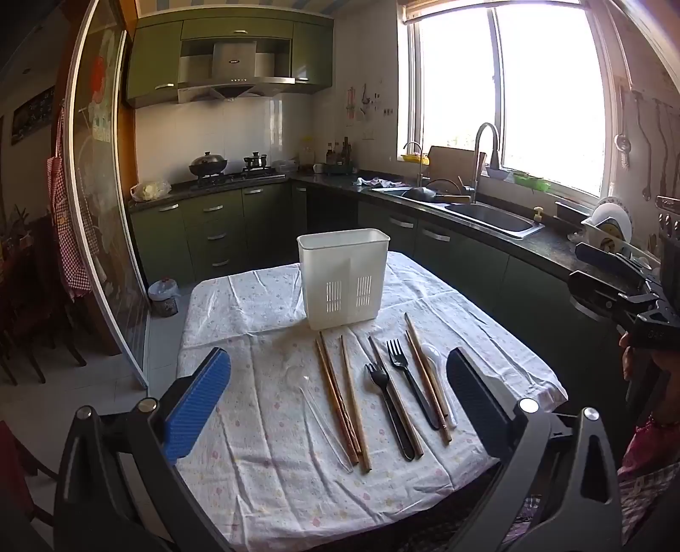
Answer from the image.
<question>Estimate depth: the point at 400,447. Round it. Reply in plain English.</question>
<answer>In camera coordinates, the point at 400,447 has a depth of 25 centimeters.</answer>
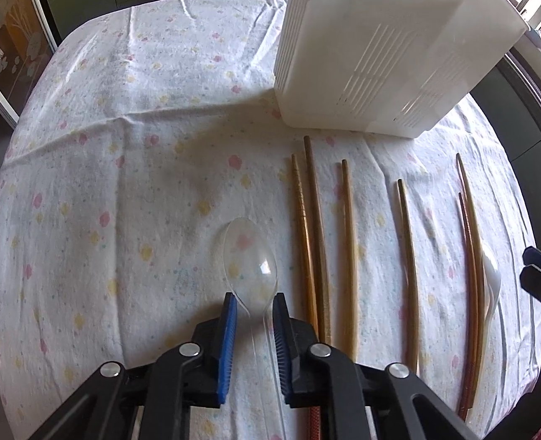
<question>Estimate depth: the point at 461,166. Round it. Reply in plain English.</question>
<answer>In camera coordinates, the point at 461,166 has a depth of 20 centimeters.</answer>
